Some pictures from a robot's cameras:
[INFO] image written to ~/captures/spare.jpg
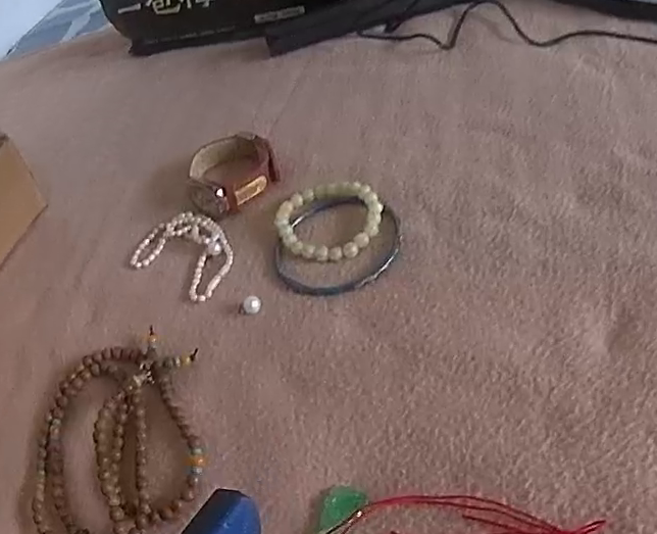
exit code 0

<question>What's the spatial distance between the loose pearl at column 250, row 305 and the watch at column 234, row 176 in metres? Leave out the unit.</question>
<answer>0.118</answer>
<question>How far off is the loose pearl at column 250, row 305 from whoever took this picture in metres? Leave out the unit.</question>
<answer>0.319</answer>
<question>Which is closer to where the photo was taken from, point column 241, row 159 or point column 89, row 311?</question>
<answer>point column 89, row 311</answer>
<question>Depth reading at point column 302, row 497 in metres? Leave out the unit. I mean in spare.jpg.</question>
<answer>0.247</answer>
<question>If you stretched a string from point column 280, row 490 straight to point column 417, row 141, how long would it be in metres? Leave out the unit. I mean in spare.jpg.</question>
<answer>0.229</answer>
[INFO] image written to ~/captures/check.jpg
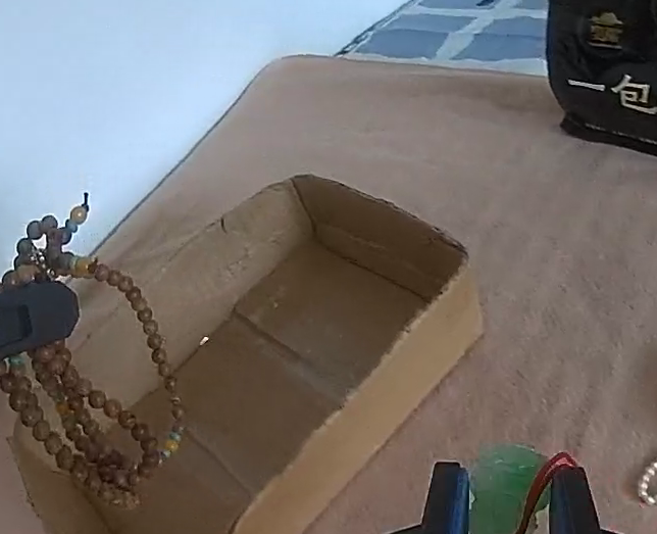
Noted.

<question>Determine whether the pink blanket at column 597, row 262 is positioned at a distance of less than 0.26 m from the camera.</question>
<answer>No</answer>
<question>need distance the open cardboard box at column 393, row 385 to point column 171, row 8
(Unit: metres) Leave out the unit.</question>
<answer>0.464</answer>
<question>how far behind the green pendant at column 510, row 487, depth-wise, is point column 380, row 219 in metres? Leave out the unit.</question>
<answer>0.261</answer>
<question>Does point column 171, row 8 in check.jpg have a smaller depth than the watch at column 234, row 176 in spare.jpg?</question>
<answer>No</answer>
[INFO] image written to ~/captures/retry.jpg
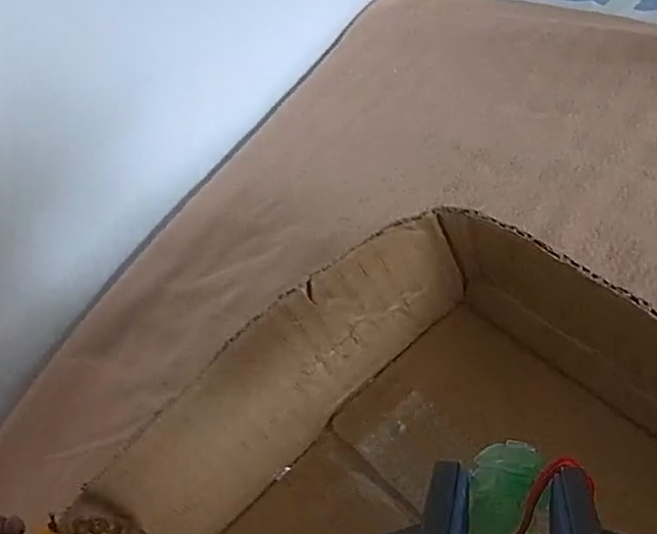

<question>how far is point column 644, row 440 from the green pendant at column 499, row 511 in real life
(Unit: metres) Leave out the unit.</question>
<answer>0.114</answer>
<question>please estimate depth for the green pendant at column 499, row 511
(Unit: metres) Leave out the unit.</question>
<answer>0.118</answer>
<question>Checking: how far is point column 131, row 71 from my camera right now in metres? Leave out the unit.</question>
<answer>0.380</answer>
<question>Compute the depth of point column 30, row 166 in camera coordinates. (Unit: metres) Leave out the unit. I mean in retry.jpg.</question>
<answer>0.354</answer>
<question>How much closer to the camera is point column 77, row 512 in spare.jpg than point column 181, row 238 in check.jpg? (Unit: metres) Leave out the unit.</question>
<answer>0.264</answer>
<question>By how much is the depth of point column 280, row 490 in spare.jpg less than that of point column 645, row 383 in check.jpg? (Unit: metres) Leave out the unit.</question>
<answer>0.049</answer>
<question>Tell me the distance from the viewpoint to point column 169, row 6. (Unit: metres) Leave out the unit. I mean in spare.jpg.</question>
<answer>0.535</answer>
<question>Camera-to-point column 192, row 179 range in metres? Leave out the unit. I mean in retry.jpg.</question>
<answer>0.436</answer>
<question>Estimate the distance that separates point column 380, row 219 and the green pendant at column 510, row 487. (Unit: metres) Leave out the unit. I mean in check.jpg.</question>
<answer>0.271</answer>
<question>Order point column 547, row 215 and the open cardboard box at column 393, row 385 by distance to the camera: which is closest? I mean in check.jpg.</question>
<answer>open cardboard box at column 393, row 385</answer>
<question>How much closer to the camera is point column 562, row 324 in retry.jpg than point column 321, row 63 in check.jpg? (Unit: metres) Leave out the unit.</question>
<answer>0.450</answer>
